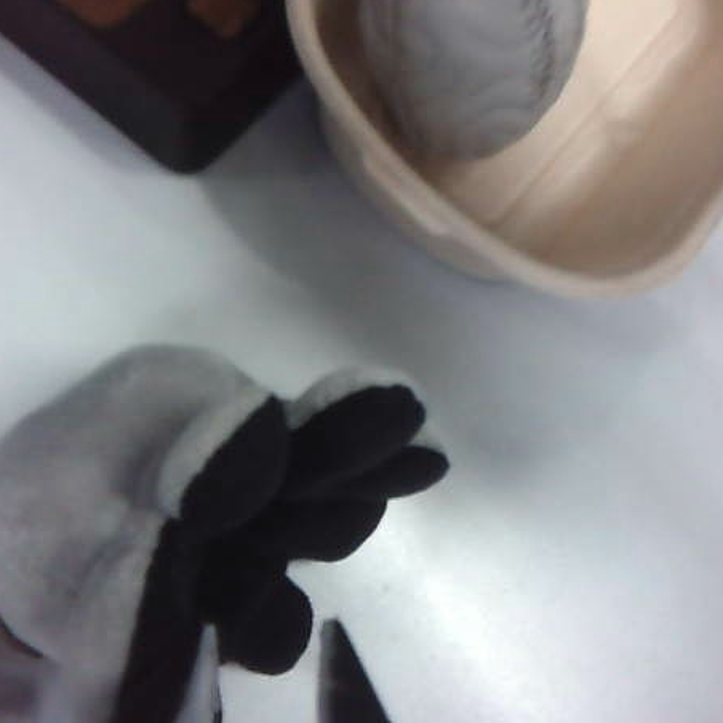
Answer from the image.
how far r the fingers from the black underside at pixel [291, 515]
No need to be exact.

Approximately 4 centimeters.

